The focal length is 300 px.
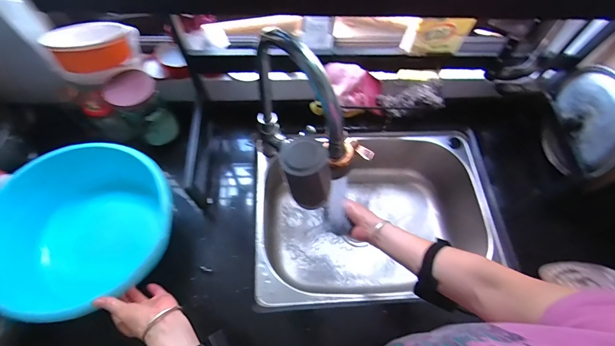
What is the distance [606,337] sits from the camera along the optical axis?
0.740 ft

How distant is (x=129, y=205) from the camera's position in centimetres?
66.0

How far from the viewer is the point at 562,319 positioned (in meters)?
0.272

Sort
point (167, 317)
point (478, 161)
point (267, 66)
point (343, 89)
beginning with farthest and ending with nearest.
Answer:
point (478, 161)
point (343, 89)
point (267, 66)
point (167, 317)

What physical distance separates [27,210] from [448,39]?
87.5 cm

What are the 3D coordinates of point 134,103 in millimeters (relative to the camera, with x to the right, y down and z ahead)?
(-337, -135, 587)

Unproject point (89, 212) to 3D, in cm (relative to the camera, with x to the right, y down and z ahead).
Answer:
(-45.3, 8.3, 62.9)

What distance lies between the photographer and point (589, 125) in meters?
0.617

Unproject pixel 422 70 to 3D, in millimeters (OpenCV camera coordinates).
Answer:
(237, -211, 621)

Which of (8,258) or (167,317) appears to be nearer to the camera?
(167,317)

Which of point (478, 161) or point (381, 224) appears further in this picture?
point (478, 161)

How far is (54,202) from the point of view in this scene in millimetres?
595

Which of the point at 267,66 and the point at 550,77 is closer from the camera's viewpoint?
the point at 267,66

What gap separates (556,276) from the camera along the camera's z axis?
0.634 m

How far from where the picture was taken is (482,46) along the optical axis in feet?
2.288

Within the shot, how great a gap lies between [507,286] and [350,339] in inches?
27.36

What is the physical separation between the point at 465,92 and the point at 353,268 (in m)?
0.558

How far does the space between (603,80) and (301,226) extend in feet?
2.402

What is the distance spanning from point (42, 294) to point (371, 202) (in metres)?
0.787

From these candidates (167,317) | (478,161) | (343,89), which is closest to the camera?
(167,317)

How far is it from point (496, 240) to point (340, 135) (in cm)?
51.0

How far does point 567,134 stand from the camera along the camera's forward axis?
0.664 metres

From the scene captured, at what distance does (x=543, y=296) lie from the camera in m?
0.341
